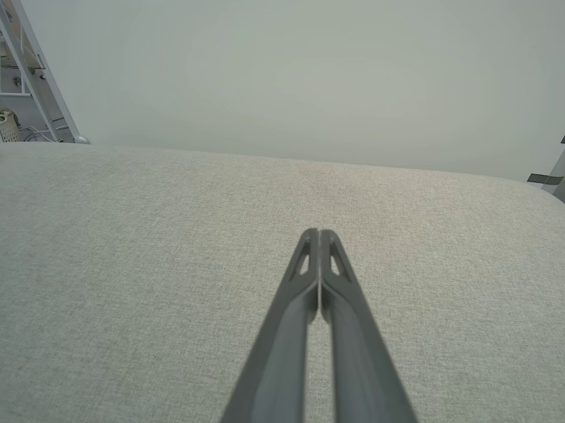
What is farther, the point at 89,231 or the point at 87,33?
the point at 87,33

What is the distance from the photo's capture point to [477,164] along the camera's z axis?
1.885ft

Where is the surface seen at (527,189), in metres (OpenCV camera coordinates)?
(0.378, -0.034, 0.408)

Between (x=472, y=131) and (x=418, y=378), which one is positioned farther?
(x=472, y=131)

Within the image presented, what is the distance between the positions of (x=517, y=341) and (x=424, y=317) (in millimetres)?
75

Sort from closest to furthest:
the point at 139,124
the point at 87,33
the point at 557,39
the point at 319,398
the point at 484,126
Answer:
the point at 319,398 → the point at 557,39 → the point at 484,126 → the point at 87,33 → the point at 139,124

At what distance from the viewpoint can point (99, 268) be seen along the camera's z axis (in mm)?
281

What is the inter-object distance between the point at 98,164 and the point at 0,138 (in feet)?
3.51

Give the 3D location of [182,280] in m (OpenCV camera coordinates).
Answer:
(-0.089, 0.062, 0.266)

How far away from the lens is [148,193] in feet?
1.24

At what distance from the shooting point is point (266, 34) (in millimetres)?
544

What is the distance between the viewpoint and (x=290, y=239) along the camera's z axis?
0.999 feet

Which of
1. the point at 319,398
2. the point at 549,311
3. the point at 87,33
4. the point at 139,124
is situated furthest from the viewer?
the point at 139,124

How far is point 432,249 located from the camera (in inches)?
11.43

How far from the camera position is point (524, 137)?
0.52m

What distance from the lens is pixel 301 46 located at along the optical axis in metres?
0.54

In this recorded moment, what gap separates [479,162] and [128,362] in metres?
0.67

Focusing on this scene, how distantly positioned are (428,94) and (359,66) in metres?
0.14

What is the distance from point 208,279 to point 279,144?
473mm

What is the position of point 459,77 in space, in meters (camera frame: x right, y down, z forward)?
(0.320, -0.244, 0.490)

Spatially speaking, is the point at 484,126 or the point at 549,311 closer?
the point at 549,311

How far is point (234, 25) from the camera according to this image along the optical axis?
1.806 feet

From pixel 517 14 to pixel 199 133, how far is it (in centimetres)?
66.7
